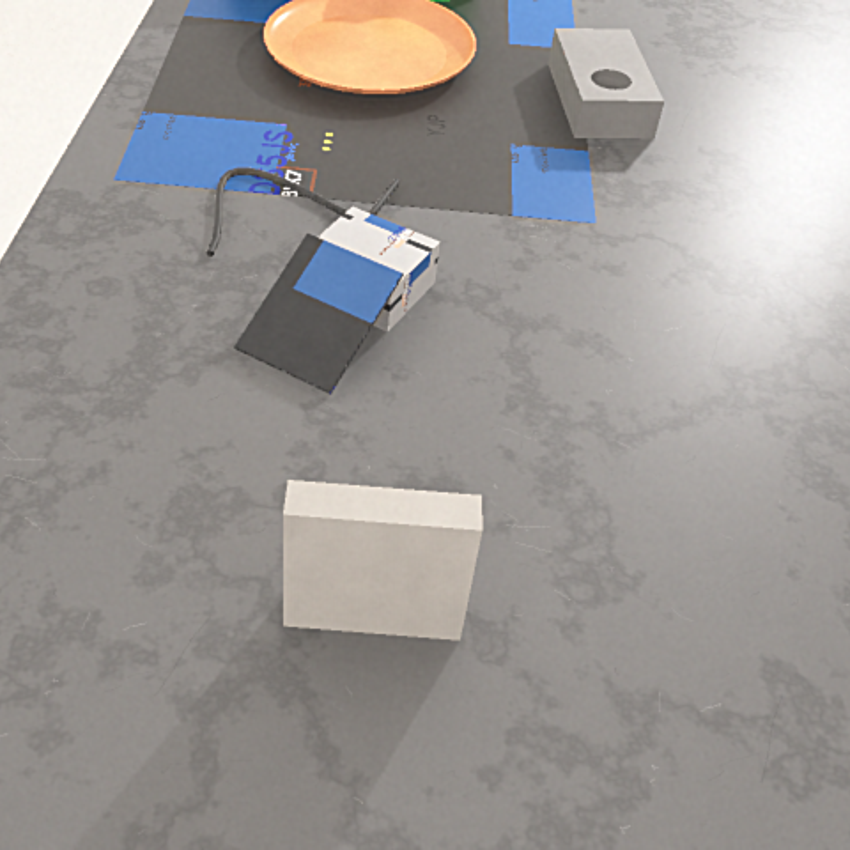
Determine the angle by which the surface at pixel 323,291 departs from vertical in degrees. Roughly 64 degrees
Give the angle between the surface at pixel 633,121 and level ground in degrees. Roughly 90 degrees
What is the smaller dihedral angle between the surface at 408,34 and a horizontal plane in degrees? Roughly 0 degrees
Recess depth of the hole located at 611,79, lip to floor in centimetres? Roughly 1.4 cm
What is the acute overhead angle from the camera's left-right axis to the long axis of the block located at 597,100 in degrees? Roughly 84 degrees
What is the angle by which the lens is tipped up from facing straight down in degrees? Roughly 45 degrees
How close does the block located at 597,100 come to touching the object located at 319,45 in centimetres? Roughly 6.9 cm
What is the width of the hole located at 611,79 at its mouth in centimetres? Roughly 3.5 cm
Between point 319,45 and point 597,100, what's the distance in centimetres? Roughly 27.0 cm
